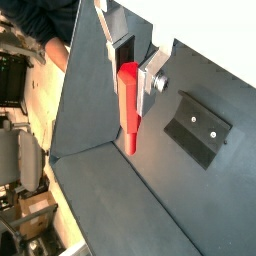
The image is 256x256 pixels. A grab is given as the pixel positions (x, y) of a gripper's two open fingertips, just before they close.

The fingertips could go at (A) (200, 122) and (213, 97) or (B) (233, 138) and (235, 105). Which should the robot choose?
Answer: A

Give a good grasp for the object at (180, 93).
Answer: [[201, 116], [208, 101]]

